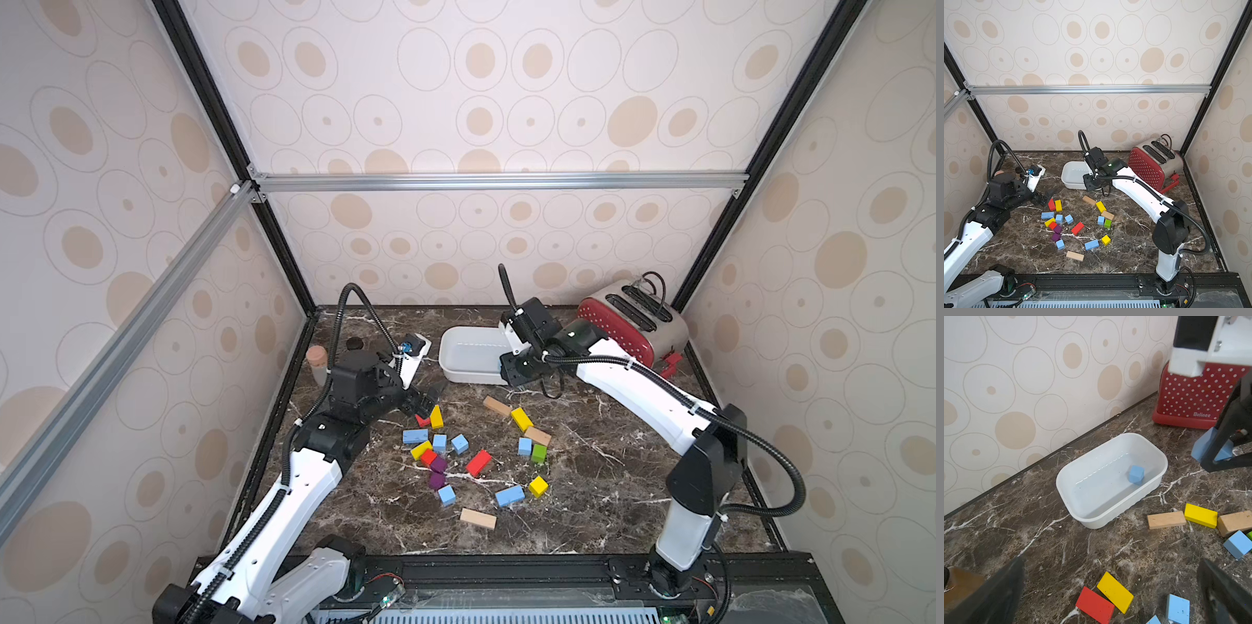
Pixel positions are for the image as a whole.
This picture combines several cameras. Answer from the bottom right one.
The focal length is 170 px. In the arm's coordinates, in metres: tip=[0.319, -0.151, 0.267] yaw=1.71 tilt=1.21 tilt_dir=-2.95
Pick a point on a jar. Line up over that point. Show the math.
Jar: pixel (944, 584)
Going straight down, the gripper lands at: (1134, 613)
Error right in the picture ≈ -0.279 m
Error up in the picture ≈ 0.029 m
Picture right, in the arm's axes = (cos(yaw), sin(yaw)) = (cos(1.71), sin(1.71)) = (-0.139, 0.990)
Picture up, in the arm's axes = (-sin(yaw), cos(yaw)) = (-0.990, -0.139)
Move = error right · picture right + error up · picture up = -0.279 · (-0.139, 0.990) + 0.029 · (-0.990, -0.139) = (0.010, -0.280) m
New position = tip + move = (0.319, -0.151) + (0.010, -0.280) = (0.329, -0.431) m
Length of the move = √(0.010² + (-0.280)²) = 0.280 m
Lined up to begin with (within 0.02 m)? 0.280 ≥ 0.02, so no
